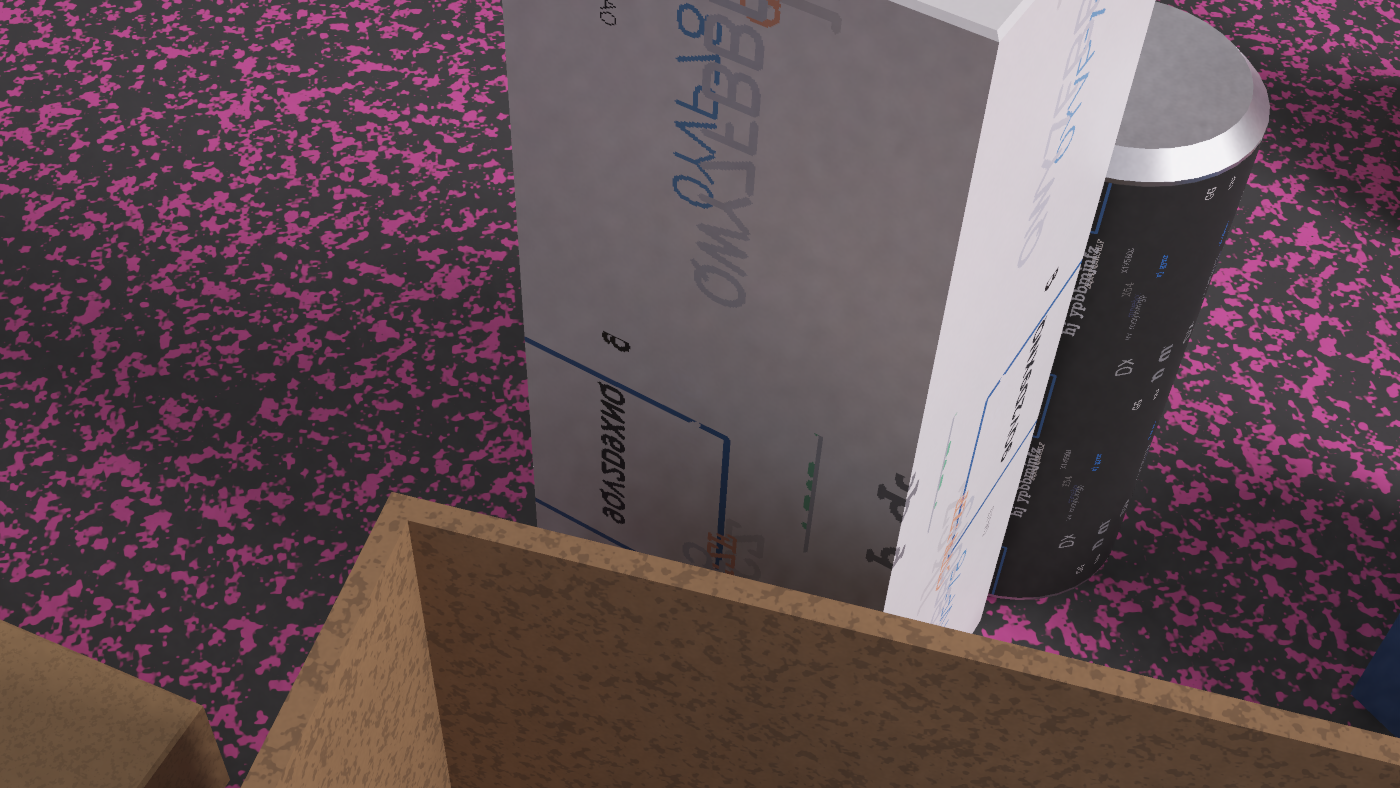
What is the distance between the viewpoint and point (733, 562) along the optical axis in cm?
28.9

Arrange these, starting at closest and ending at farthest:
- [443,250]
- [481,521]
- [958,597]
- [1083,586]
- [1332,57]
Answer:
[481,521] < [958,597] < [1083,586] < [443,250] < [1332,57]

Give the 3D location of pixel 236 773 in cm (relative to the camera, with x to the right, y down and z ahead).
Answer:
(-9.7, 8.0, 35.1)

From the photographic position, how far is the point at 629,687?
264mm

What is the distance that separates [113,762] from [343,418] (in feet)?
0.393

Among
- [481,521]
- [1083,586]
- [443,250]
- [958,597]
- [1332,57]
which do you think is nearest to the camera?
[481,521]

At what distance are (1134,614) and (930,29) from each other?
8.89 inches

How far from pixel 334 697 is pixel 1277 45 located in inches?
16.11

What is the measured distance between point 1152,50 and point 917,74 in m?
0.124

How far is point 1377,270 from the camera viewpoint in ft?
1.521

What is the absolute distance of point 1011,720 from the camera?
9.53 inches

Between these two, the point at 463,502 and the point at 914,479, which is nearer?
the point at 914,479

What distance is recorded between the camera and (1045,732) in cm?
24.2

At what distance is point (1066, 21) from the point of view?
0.212 m

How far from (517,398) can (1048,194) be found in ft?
0.666

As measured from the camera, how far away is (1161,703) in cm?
23.0

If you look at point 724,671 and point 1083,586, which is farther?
point 1083,586

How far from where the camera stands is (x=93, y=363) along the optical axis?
0.425 m

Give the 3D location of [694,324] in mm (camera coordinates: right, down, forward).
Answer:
(-1, -10, 252)

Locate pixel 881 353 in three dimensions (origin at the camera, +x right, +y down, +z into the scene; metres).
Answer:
(0.025, -0.006, 0.233)

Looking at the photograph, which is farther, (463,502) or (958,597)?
(463,502)

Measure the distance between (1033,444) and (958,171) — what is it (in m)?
0.147

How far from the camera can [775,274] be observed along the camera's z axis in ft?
0.769
